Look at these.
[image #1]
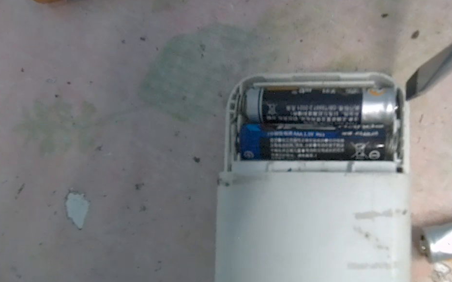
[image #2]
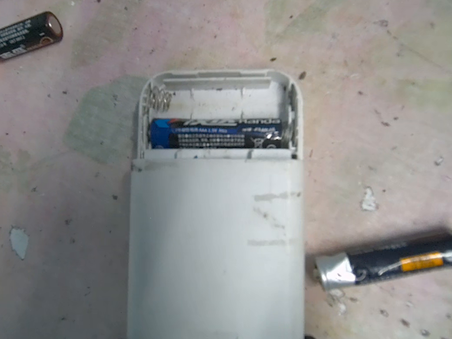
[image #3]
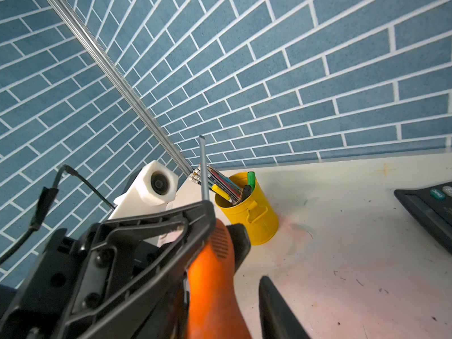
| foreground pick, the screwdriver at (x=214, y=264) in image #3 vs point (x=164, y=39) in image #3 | the screwdriver at (x=214, y=264) in image #3 |
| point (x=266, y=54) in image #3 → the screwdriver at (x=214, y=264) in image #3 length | 43.7 cm |
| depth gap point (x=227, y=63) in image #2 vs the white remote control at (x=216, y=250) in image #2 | 2.5 cm |
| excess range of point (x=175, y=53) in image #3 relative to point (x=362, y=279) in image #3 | 24.9 cm |
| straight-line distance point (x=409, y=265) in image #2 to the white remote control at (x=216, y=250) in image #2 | 5.6 cm |
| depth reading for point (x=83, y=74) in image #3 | 62.6 cm |
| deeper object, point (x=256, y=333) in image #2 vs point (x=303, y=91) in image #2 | point (x=303, y=91) in image #2 |
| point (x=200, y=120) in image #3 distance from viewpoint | 64.9 cm |
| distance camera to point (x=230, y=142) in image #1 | 10.2 cm |
